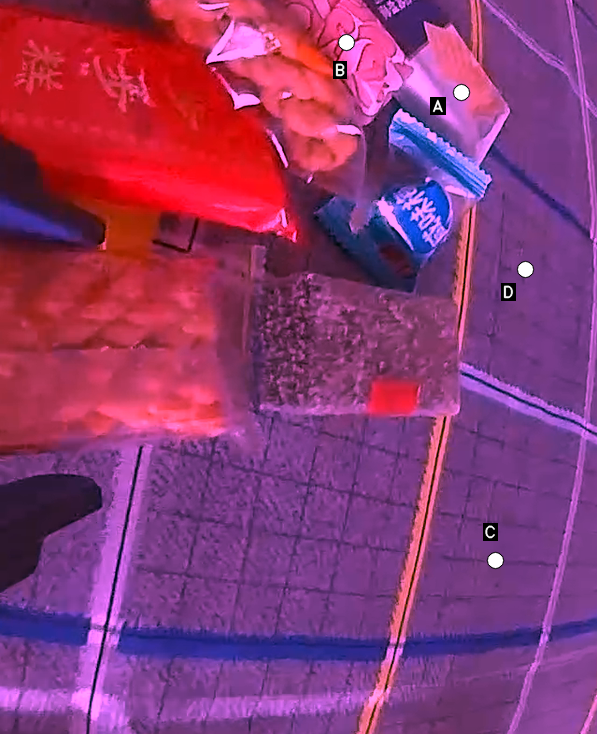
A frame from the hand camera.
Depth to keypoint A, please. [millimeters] 203 mm.
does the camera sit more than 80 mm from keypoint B yep
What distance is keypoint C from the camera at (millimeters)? Close to 223 mm.
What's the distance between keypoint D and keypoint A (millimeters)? About 83 mm.
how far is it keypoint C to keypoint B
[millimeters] The distance is about 205 mm.
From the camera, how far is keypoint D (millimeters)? Roughly 242 mm.
